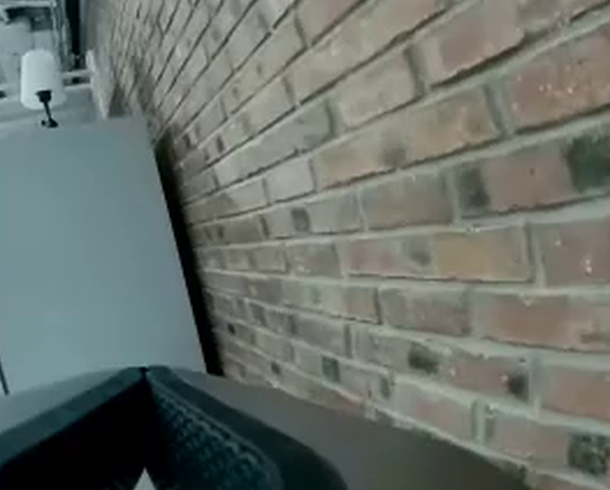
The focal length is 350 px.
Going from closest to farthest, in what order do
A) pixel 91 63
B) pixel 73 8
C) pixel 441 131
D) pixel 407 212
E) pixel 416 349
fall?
pixel 441 131 < pixel 407 212 < pixel 416 349 < pixel 91 63 < pixel 73 8

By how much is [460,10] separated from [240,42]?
0.361m

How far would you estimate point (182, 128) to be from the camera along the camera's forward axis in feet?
2.607

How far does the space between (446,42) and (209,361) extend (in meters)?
1.009

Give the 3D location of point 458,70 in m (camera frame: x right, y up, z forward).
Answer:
(0.141, 0.142, 0.298)

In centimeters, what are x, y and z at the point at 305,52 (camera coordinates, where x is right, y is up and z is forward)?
(1.4, 24.3, 42.6)

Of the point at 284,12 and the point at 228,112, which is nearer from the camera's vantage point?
the point at 284,12

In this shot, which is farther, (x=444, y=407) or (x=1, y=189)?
(x=1, y=189)

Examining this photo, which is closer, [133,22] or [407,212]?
[407,212]

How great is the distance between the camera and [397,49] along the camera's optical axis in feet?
1.093

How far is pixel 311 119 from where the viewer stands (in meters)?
0.457

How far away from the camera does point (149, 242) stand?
0.801 meters

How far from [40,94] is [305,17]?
941mm

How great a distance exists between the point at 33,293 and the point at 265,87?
658 mm

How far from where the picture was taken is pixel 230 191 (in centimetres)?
68.7

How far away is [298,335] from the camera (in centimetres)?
63.1

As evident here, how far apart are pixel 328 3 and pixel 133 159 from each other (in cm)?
61.9

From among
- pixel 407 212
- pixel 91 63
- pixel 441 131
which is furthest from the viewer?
pixel 91 63

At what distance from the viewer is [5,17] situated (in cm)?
115.7

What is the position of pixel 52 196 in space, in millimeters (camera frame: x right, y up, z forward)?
(-564, 104, 648)

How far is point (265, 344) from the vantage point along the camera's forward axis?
74.4cm

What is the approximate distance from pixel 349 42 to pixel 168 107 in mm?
636

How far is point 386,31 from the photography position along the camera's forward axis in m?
0.332
